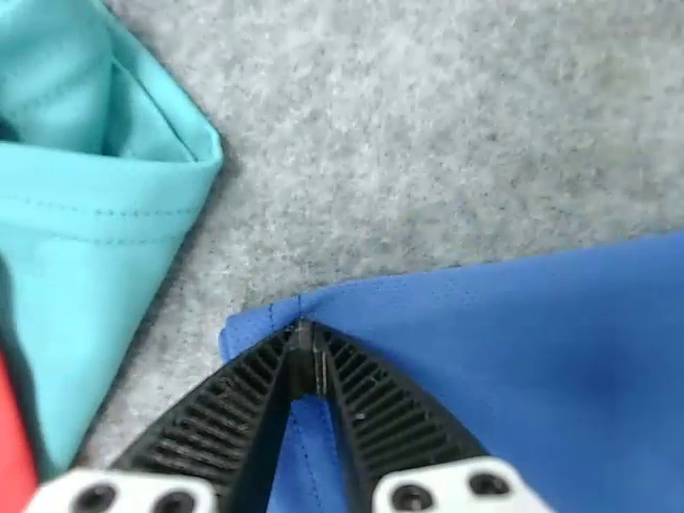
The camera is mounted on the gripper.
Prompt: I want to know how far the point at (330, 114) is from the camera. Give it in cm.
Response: 11cm

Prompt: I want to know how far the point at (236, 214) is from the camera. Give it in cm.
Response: 12cm

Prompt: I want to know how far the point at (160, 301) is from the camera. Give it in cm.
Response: 12cm

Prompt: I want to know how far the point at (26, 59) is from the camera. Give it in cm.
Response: 9cm

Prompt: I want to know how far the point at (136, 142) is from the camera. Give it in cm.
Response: 11cm

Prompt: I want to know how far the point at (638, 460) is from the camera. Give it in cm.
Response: 11cm

